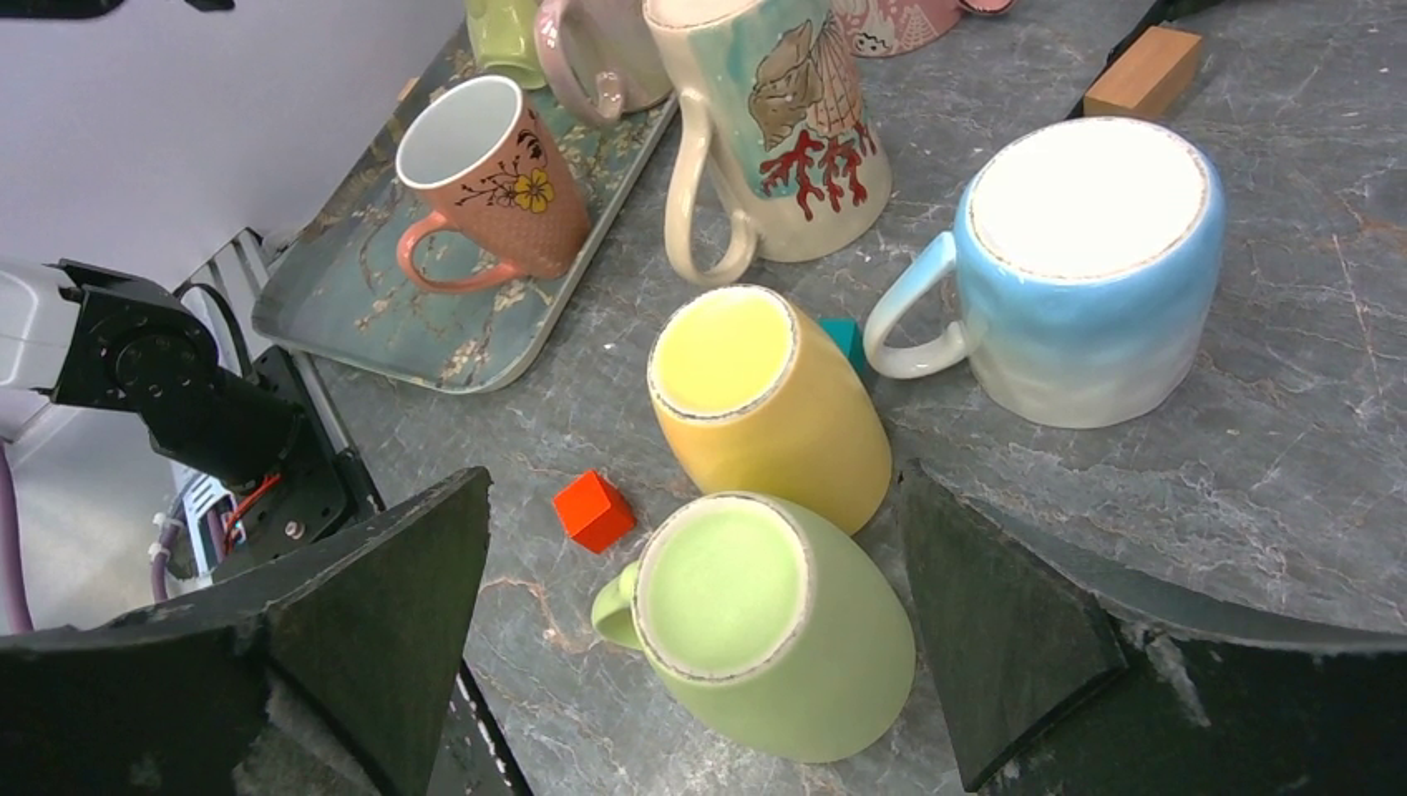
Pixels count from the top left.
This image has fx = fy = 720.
(1) Can you estimate how wide the green mug seen at (754, 606) actually is? No need to be exact. Use a full sentence.
Solution: The green mug seen at (754, 606) is roughly 71mm across.
(2) Depth-wise, which is further back, the yellow mug seen at (764, 410) or the green mug seen at (754, 606)? Use a full sentence.
Solution: Between the yellow mug seen at (764, 410) and the green mug seen at (754, 606), the more distant from the lens is the yellow mug.
(3) How distant is the cream mug seen at (754, 53) from the green mug seen at (754, 606)? No need to be exact. Use a full sentence.
Solution: The actual distance between the green mug seen at (754, 606) and the cream mug seen at (754, 53) is close to 220mm.
